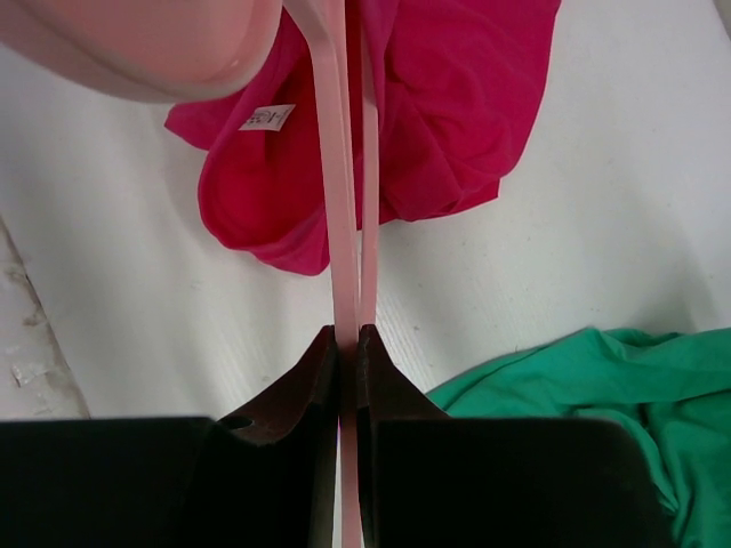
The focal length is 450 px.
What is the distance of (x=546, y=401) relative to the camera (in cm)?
37.2

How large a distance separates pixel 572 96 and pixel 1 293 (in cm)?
49.2

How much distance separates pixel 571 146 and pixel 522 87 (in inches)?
3.41

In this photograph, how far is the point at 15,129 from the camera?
12.05 inches

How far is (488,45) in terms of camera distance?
0.357m

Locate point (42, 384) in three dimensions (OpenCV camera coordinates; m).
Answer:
(-0.215, 0.071, 0.296)

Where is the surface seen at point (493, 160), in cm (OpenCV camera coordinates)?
(10.1, -9.4, 36.2)

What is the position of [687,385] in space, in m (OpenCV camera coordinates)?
(0.275, 0.093, 0.385)

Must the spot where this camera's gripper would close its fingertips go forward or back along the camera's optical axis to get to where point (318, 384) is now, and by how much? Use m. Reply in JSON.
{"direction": "back", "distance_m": 0.055}

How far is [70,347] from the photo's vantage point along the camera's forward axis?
303mm

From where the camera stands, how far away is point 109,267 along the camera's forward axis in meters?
0.313

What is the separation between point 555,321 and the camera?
40.0 cm

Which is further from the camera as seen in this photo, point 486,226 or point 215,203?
point 486,226

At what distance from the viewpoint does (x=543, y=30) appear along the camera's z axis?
1.247 ft

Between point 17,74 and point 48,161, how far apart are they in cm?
6.4

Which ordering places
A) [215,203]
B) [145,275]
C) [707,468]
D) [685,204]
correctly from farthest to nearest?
[685,204] → [707,468] → [145,275] → [215,203]

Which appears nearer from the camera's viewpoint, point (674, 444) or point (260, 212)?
point (260, 212)

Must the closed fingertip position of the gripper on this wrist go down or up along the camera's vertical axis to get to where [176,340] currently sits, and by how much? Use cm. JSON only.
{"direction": "down", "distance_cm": 2.6}

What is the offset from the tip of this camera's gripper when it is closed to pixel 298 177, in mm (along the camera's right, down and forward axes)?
(-43, -89, 167)

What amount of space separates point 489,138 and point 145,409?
32.7cm

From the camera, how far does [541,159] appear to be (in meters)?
0.411

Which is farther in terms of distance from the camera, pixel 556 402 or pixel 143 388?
pixel 556 402

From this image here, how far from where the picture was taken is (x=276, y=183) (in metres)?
0.313

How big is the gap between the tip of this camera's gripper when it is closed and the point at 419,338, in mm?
225

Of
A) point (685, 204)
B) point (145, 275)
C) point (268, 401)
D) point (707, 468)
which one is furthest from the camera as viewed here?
point (685, 204)

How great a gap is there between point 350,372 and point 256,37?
0.077m

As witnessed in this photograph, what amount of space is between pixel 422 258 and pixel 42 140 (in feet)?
0.948
